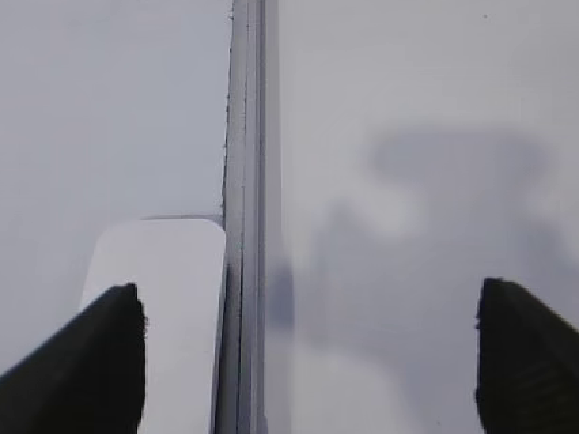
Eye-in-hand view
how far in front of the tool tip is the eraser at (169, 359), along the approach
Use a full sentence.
Along the gripper's pointing direction, the eraser at (169, 359) lies ahead of the fingertips by 121 mm.
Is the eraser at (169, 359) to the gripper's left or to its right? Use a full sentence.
Aligning the TCP with the eraser at (169, 359) requires a shift to the left.
